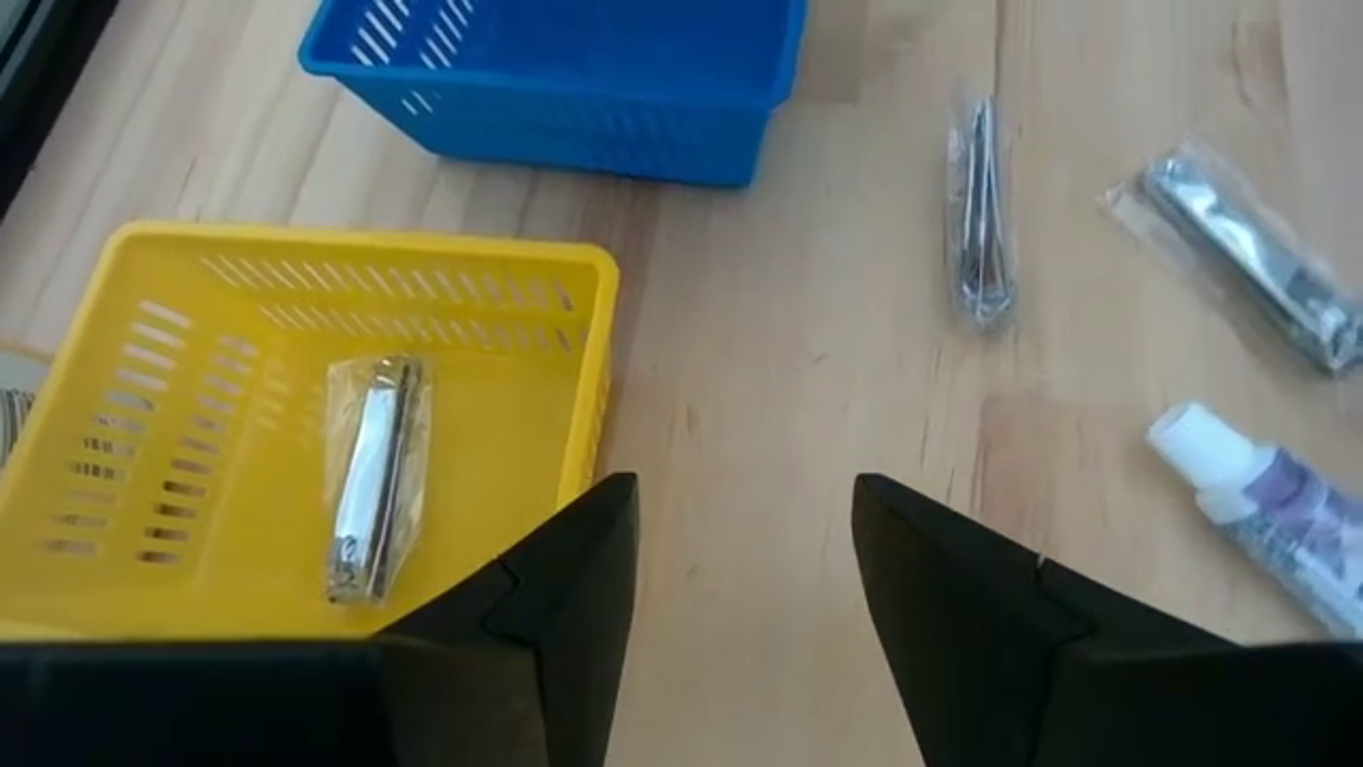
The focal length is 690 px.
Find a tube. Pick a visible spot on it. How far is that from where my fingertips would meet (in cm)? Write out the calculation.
Where the fingertips would meet: at (751, 510), depth ≈ 11.0 cm
Tube: at (1278, 501), depth ≈ 17.1 cm
Forward = object depth − fingertip depth = 17.1 − 11.0 = 6.1 cm
Right of the fingertips ≈ 13.8 cm
Down from the fingertips ≈ 0.9 cm
Total distance = √(forward² + right² + down²) = √(6.1² + 13.8² + 0.9²) = 15.1 cm
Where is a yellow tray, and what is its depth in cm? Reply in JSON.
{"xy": [128, 405], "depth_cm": 19.9}
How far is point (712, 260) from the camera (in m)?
0.235
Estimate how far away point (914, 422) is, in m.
0.208
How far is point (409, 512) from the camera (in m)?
0.213
